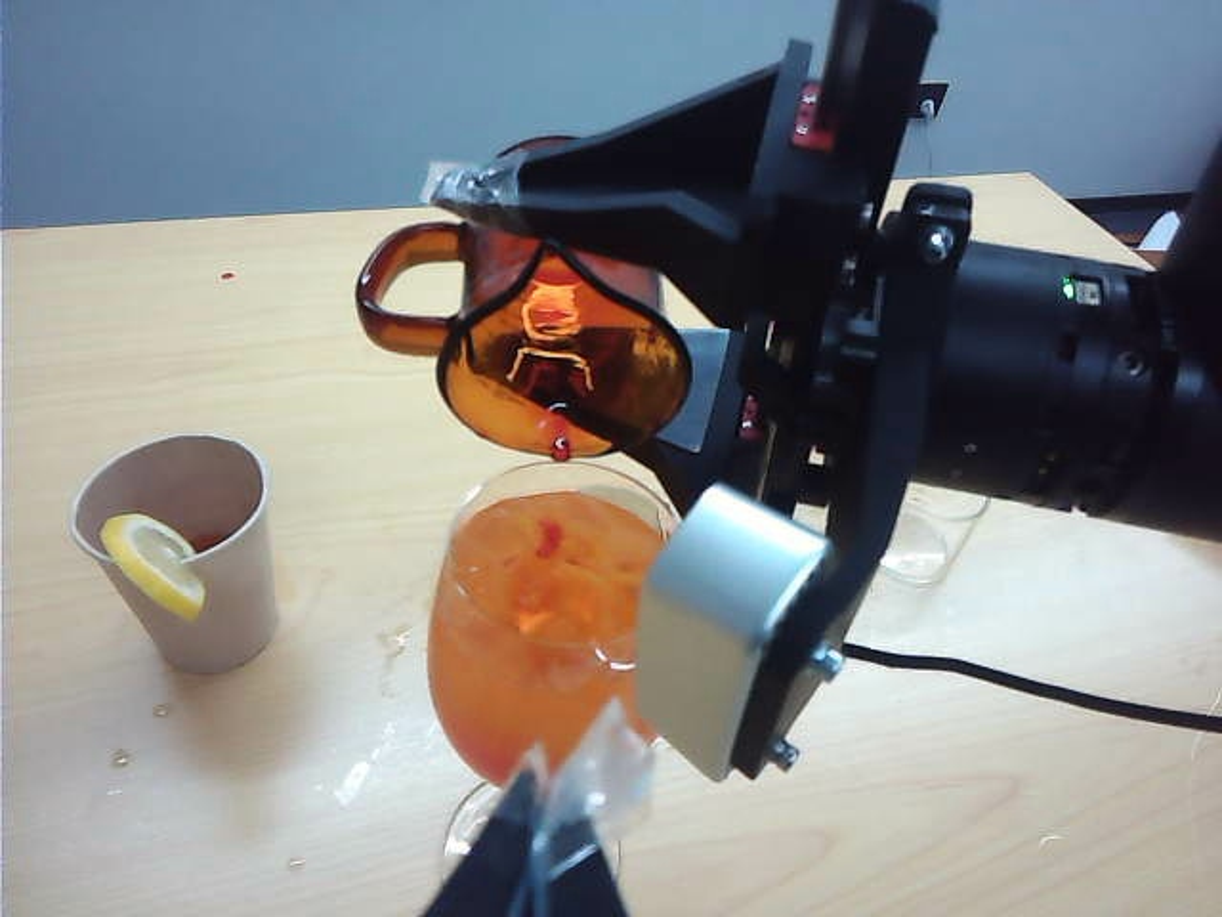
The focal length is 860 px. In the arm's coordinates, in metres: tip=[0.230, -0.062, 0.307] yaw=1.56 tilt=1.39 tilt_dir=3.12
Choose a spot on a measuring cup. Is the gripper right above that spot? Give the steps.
Measuring cup: at (556, 335)
Spot straight below the gripper: below the image
Offset right in the image ≈ -0.008 m
Offset up in the image ≈ 0.132 m
Image right, in the arm's axes = (cos(yaw), sin(yaw)) = (cos(1.56), sin(1.56)) = (0.011, 1.000)
Image up, in the arm's axes = (-sin(yaw), cos(yaw)) = (-1.000, 0.011)
Move = offset right · image right + offset up · image up = -0.008 · (0.011, 1.000) + 0.132 · (-1.000, 0.011) = (-0.132, -0.007) m
Goal = tip + move = (0.230, -0.062) + (-0.132, -0.007) = (0.098, -0.069) m
Distance to move = √((-0.132)² + (-0.007)²) = 0.132 m
Lined up (within 0.02 m)? 0.132 ≥ 0.02, so no
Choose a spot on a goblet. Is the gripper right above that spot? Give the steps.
Goblet: at (545, 633)
Spot straight below the gripper: below the image
Offset right in the image ≈ -0.007 m
Offset up in the image ≈ 0.094 m
Image right, in the arm's axes = (cos(yaw), sin(yaw)) = (cos(1.56), sin(1.56)) = (0.011, 1.000)
Image up, in the arm's axes = (-sin(yaw), cos(yaw)) = (-1.000, 0.011)
Move = offset right · image right + offset up · image up = -0.007 · (0.011, 1.000) + 0.094 · (-1.000, 0.011) = (-0.094, -0.006) m
Goal = tip + move = (0.230, -0.062) + (-0.094, -0.006) = (0.136, -0.068) m
Distance to move = √((-0.094)² + (-0.006)²) = 0.094 m
Lined up (within 0.02 m)? 0.094 ≥ 0.02, so no
